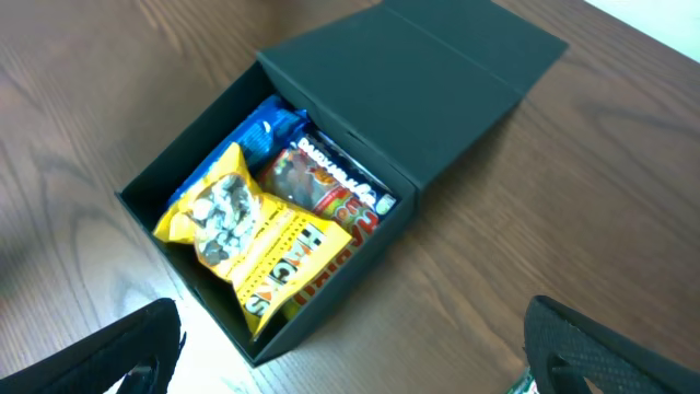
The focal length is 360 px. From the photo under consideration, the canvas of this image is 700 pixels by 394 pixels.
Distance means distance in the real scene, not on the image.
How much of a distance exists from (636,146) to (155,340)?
41.0 centimetres

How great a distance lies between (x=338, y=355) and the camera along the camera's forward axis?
0.323 meters

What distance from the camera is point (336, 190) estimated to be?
33.5cm

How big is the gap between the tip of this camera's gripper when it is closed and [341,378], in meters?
0.257

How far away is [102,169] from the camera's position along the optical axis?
0.422 m

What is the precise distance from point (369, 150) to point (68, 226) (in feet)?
1.207

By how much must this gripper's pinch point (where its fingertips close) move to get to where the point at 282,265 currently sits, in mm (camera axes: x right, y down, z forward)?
(-54, 24, 203)

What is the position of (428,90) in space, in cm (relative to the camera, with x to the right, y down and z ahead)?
(7.8, -10.0, 33.9)

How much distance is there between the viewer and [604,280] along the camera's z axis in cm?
30.4

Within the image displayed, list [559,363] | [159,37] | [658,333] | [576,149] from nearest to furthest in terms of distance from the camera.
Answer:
1. [559,363]
2. [658,333]
3. [576,149]
4. [159,37]

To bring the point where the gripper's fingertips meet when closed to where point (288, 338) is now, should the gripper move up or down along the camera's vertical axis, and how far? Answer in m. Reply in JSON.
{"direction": "down", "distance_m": 0.079}

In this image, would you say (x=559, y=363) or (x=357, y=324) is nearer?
(x=559, y=363)

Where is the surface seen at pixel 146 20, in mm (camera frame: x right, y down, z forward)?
(-273, -237, 477)

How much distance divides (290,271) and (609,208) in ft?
0.957

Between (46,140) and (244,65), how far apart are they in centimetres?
27.4

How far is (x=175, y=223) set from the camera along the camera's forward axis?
306 mm

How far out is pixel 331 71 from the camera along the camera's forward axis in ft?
1.095

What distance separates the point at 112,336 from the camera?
72 millimetres

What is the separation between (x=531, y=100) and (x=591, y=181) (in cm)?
9.8

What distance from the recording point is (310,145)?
351mm

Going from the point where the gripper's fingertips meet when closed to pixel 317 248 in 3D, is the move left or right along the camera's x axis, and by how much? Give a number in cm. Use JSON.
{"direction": "left", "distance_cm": 2.4}

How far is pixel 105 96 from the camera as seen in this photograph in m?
0.452

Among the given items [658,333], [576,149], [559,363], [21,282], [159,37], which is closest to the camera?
[559,363]

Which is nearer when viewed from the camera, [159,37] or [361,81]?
[361,81]

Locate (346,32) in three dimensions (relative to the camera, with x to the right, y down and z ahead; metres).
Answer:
(-0.001, -0.172, 0.373)

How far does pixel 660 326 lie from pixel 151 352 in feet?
1.224

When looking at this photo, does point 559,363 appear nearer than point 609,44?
Yes
